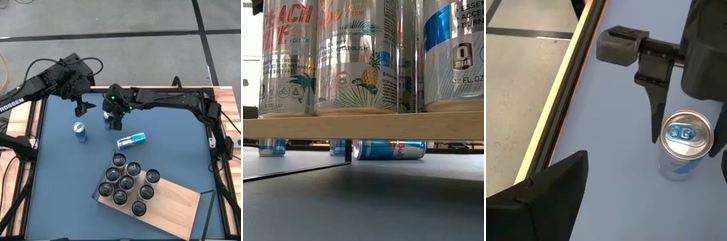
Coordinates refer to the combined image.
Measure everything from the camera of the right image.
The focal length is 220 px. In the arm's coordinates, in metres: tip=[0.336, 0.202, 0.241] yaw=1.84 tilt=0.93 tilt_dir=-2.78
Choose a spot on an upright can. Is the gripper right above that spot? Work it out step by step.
Upright can: pixel (687, 145)
Where the gripper would land: (663, 225)
Gap right in the image ≈ 0.029 m
Gap up in the image ≈ 0.054 m
Image right, in the arm's axes = (cos(yaw), sin(yaw)) = (cos(1.84), sin(1.84)) = (-0.266, 0.964)
Image up, in the arm's axes = (-sin(yaw), cos(yaw)) = (-0.964, -0.266)
Move = gap right * image right + gap up * image up = 0.029 * (-0.266, 0.964) + 0.054 * (-0.964, -0.266) = (-0.060, 0.014) m
New position = tip + move = (0.336, 0.202) + (-0.060, 0.014) = (0.276, 0.216) m
Distance to move = sqrt((-0.060)^2 + 0.014^2) = 0.062 m
Lined up (within 0.02 m)? 0.062 >= 0.02, so no
